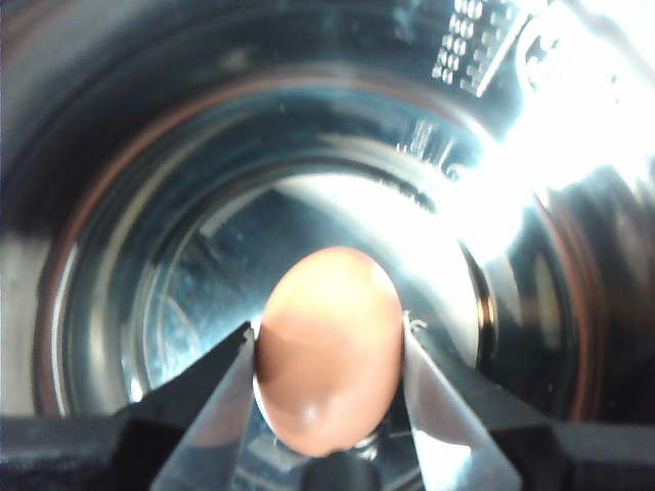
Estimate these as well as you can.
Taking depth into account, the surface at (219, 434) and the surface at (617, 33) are 11 centimeters apart.
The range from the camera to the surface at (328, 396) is 11 centimeters.
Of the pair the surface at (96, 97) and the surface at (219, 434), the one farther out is the surface at (96, 97).
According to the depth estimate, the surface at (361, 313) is 12 centimeters from the camera.
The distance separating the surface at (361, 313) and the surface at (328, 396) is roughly 2 centimeters.
